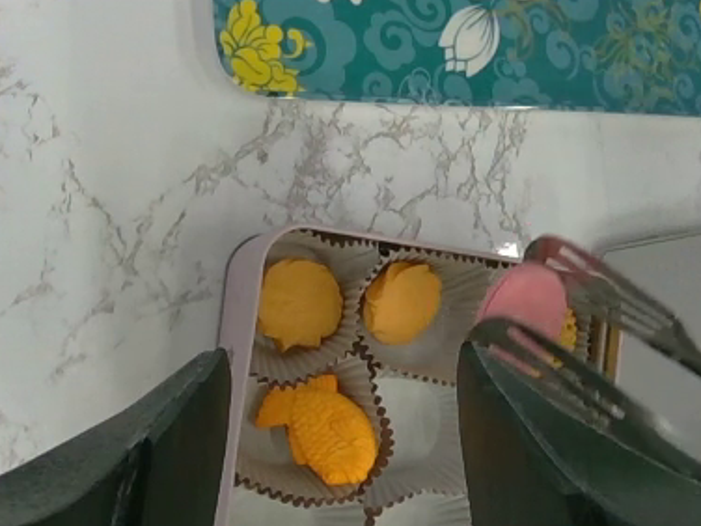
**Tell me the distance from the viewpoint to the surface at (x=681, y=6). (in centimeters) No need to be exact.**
44 centimeters

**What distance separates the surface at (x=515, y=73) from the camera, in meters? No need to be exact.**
0.40 meters

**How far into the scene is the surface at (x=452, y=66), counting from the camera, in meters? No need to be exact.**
0.38 meters

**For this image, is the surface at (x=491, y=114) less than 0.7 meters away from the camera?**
yes

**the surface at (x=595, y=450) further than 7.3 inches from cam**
no

